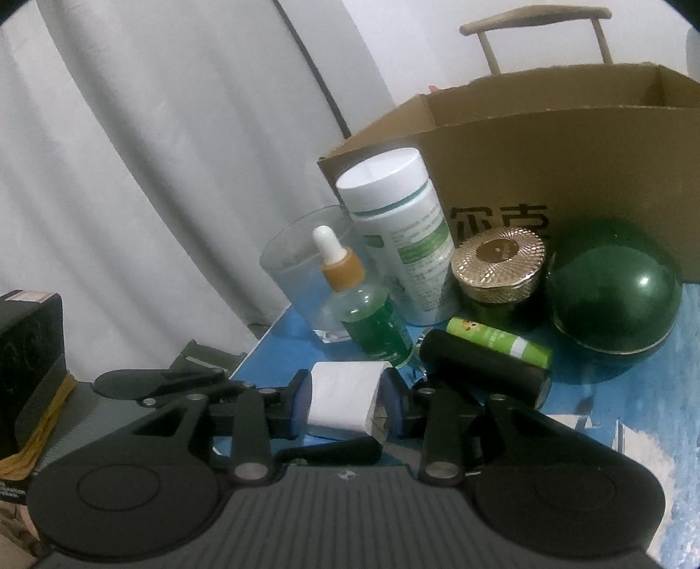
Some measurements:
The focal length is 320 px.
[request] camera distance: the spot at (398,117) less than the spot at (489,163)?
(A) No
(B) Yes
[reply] A
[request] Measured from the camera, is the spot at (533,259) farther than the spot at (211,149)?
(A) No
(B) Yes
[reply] A
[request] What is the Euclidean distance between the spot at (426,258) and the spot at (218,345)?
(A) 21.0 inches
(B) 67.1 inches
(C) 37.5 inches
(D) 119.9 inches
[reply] C
